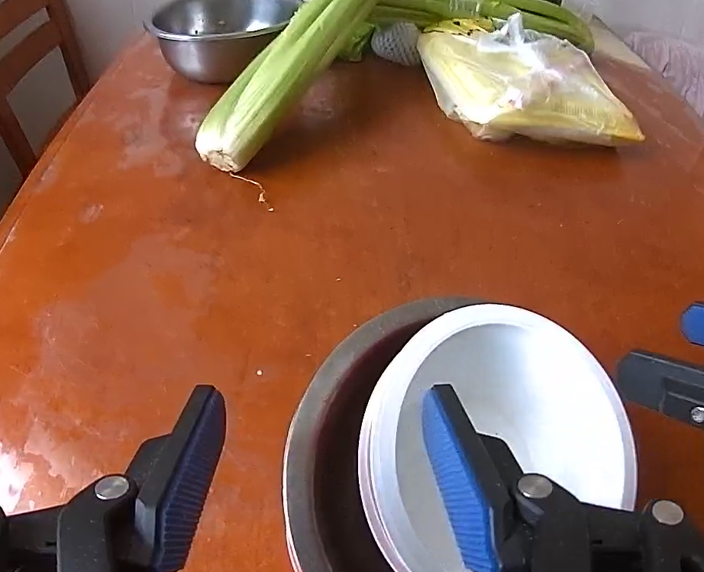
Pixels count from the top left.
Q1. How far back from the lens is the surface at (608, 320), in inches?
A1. Roughly 11.0 inches.

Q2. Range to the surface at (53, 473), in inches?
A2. Roughly 7.2 inches.

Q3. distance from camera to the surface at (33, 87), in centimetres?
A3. Roughly 96.5 centimetres.

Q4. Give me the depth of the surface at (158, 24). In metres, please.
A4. Roughly 0.388 metres.

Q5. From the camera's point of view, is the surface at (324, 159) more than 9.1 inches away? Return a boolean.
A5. True

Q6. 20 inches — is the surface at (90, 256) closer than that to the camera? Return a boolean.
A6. True

